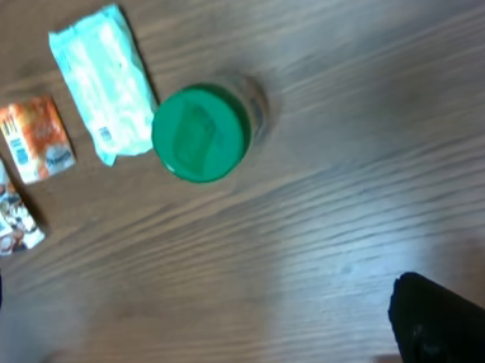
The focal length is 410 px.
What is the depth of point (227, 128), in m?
0.27
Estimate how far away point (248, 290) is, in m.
0.39
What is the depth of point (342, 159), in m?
0.33
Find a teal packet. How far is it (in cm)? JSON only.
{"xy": [94, 52], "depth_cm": 35.2}
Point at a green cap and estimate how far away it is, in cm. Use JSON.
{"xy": [202, 127], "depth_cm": 27.3}
